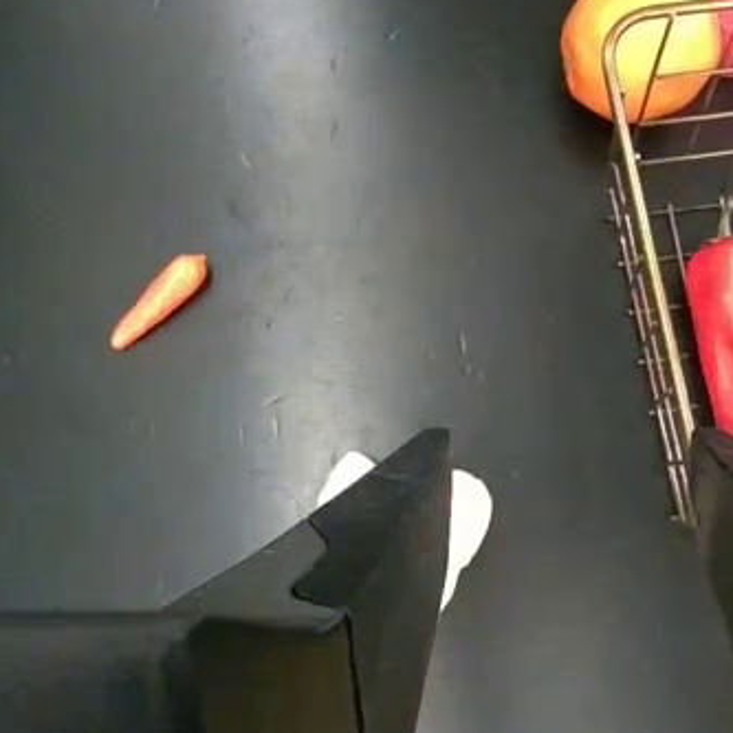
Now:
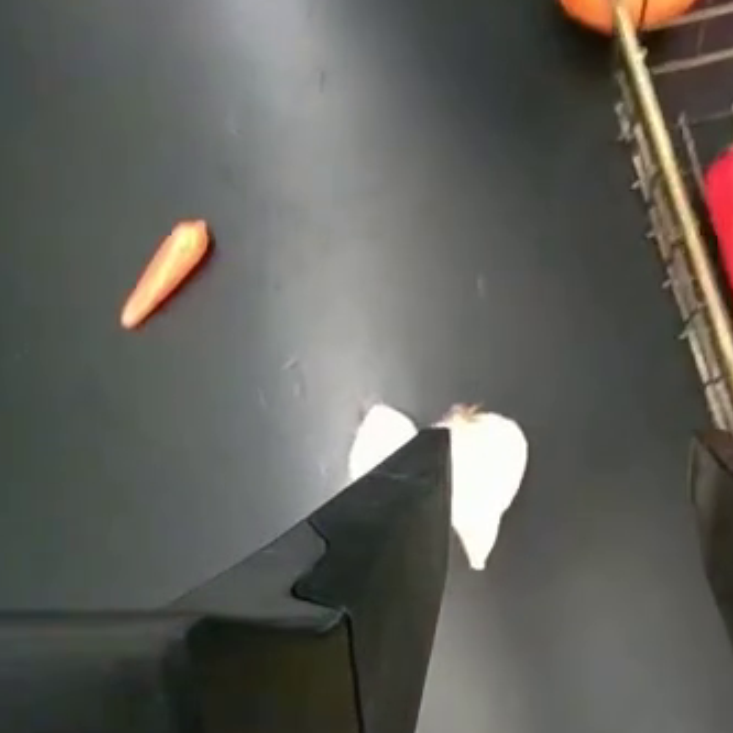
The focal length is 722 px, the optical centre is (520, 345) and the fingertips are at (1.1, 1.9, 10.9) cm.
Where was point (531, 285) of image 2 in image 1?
[514, 347]
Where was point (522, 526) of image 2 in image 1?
[485, 580]
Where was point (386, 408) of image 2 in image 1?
[360, 455]
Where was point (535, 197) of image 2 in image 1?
[525, 264]
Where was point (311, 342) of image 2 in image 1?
[295, 381]
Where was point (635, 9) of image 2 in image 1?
[635, 105]
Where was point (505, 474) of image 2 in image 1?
[469, 530]
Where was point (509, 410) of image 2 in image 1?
[480, 467]
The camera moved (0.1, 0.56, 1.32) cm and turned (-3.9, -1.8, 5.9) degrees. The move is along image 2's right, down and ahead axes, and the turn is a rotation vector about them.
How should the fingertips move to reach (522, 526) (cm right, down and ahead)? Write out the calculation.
Same point in image 1: (485, 580)
Lens distortion: small
Without the rotation = (485, 580) rotated by (3.9, 1.8, -5.9) degrees = (529, 528)
Parallax in x = 529 - 522 = 7 px, too small to triangulate
Estimated depth ≈ 31.9 cm
Right of the camera = (x - centre x) * depth / focal length = (522 - 520) * 31.9 / 722 = 0.1 cm
Down from the camera = (y - centre y) * depth / focal length = (526 - 345) * 31.9 / 722 = 8.0 cm
Offset = (right, down, depth) - fingertips = (0.1, 8.0, 31.9) - (1.1, 1.9, 10.9) = (-1.0, 6.1, 21.0) cm
Between the fingers? no
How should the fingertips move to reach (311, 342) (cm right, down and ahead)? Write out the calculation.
Same point in image 1: (295, 381)
Lens distortion: small, but the point shifts too little to triangulate reliably
Estimated depth ≈ 32.9 cm
Right of the camera = (x - centre x) * depth / focal length = (311 - 520) * 32.9 / 722 = -9.5 cm
Down from the camera = (y - centre y) * depth / focal length = (342 - 345) * 32.9 / 722 = -0.1 cm
Offset = (right, down, depth) - fingertips = (-9.5, -0.1, 32.9) - (1.1, 1.9, 10.9) = (-10.6, -2.0, 22.0) cm
Between the fingers? no
